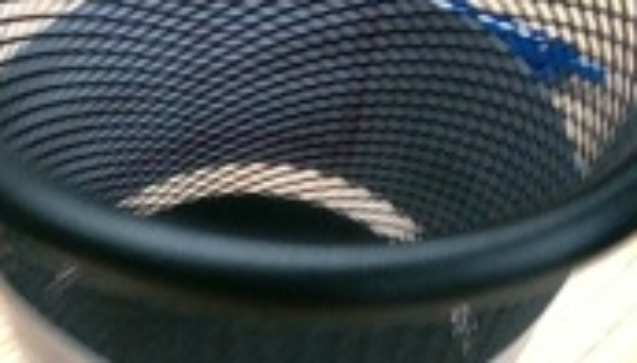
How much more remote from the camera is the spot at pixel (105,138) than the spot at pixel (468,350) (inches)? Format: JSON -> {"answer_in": 2.1}
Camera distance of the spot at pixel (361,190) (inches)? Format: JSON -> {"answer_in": 6.5}
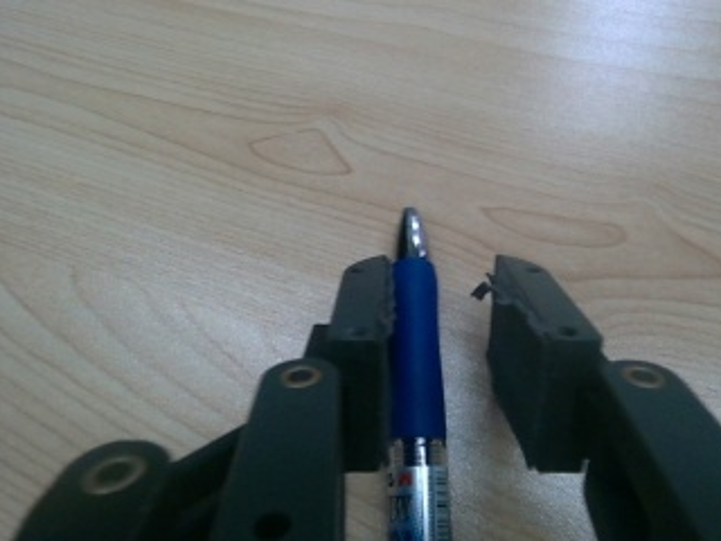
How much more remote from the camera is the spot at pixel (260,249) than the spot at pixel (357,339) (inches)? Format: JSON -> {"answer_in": 2.3}
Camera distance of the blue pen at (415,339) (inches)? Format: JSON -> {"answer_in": 3.5}
